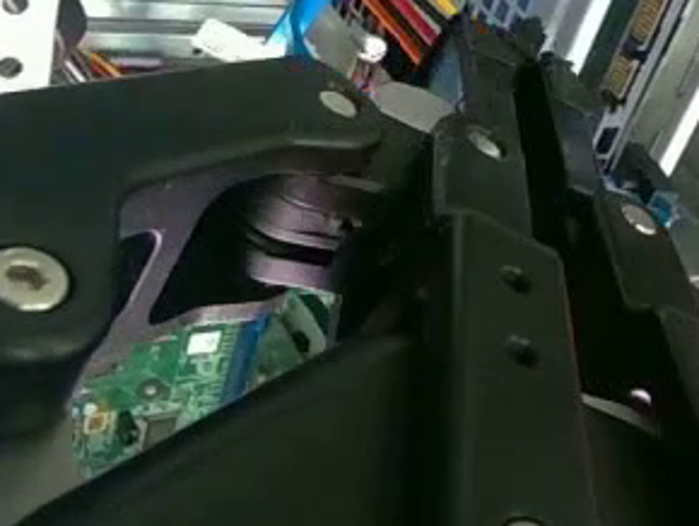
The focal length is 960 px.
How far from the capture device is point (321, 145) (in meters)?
0.104

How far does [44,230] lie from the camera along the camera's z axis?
0.254 feet

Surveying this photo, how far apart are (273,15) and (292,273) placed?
0.251m

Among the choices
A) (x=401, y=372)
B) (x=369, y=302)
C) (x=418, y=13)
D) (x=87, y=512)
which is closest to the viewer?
(x=87, y=512)

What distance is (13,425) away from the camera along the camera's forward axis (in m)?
0.073

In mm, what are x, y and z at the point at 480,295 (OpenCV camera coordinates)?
(12, 3, 86)

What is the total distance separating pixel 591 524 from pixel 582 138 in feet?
0.263

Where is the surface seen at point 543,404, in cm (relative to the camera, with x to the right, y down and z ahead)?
(1.6, 1.1, 7.8)

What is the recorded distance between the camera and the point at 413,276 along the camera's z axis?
0.097 metres

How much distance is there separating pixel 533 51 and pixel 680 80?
82 millimetres

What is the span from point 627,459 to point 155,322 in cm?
4.9

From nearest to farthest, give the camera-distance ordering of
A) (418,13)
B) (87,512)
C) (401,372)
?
1. (87,512)
2. (401,372)
3. (418,13)

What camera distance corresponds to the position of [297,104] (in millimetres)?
108

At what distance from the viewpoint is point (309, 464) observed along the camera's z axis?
7.3 centimetres

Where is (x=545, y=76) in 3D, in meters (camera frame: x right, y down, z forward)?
(0.031, -0.030, 0.148)

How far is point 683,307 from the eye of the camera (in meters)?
0.110

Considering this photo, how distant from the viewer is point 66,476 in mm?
73

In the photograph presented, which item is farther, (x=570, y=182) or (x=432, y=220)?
(x=570, y=182)

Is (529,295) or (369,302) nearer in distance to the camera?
(529,295)

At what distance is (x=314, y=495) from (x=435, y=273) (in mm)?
28

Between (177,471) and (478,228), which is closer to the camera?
(177,471)

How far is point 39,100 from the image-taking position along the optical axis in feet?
0.294
